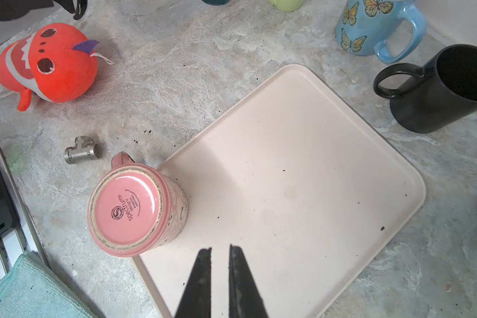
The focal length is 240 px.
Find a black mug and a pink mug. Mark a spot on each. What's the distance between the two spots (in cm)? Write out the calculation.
Black mug: pixel (460, 81), depth ≈ 33.1 cm
Pink mug: pixel (138, 207), depth ≈ 24.2 cm
Gap in the image plane ≈ 44.1 cm
Depth gap = 33.1 - 24.2 = 8.9 cm
Total distance = √(gap in the image plane² + depth gap²) = √(44.1² + 8.9²) = 45.0 cm
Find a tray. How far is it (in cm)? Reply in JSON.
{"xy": [300, 188], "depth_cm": 34.7}
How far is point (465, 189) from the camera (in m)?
0.335
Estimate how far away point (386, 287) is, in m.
0.301
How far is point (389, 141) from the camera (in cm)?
36.5
